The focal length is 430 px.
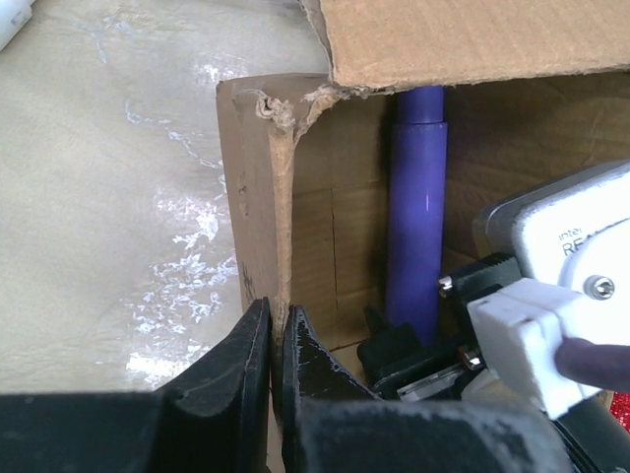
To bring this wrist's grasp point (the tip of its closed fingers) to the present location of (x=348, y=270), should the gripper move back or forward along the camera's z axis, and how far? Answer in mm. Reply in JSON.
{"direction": "forward", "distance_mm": 123}

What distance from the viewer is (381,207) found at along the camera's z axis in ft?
0.870

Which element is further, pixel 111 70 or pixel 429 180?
pixel 111 70

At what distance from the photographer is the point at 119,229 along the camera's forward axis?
0.313m

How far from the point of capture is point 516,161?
214mm

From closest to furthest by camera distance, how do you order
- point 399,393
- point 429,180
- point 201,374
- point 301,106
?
point 201,374
point 301,106
point 399,393
point 429,180

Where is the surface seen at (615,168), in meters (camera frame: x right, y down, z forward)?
(0.070, -0.016, 0.100)

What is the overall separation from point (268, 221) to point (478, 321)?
61 mm

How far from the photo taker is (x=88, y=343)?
311mm

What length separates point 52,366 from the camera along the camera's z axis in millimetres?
307

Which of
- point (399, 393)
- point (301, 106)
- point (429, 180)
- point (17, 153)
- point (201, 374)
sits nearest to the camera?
point (201, 374)

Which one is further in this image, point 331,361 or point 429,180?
point 429,180

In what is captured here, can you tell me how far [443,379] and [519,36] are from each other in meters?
0.110

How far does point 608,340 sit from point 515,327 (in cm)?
2.4

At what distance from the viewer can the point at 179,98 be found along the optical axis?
0.317 meters

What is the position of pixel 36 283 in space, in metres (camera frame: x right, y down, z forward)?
(-0.205, 0.034, 0.304)

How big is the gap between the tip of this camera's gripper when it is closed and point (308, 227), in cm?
10.8

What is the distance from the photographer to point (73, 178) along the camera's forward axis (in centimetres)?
30.7

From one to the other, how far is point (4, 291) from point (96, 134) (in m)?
0.133

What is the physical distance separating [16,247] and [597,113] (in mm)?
360

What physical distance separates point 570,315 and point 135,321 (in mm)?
300

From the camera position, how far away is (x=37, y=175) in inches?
11.94

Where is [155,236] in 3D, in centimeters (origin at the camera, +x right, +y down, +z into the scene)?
(-12.1, 0.0, 31.6)

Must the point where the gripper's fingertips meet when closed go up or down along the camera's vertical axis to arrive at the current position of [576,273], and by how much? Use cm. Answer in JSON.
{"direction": "up", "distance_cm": 1.7}

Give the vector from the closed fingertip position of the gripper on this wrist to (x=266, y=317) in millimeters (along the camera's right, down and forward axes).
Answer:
(-2, -2, -28)

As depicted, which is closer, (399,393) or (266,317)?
(266,317)

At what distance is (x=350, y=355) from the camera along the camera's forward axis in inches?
10.53
